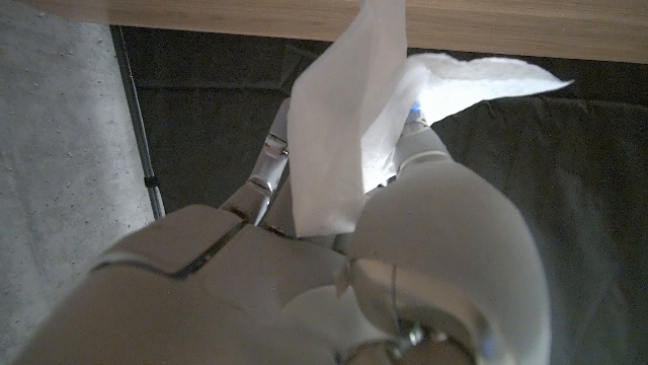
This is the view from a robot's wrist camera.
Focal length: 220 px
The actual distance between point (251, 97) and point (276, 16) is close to 18.5 centimeters.
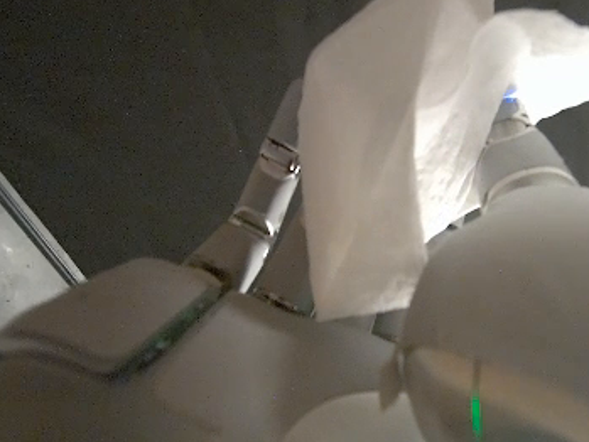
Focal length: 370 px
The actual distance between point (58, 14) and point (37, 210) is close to 31.6 centimeters.
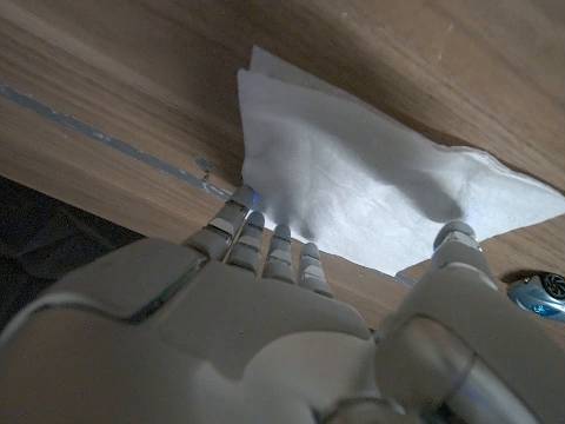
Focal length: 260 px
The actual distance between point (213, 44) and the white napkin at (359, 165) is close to 7.4 centimeters.
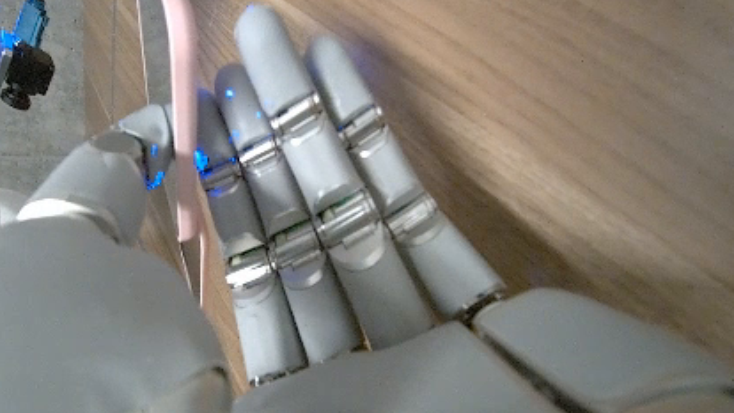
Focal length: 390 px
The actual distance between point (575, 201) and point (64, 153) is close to 95.4 centimeters.
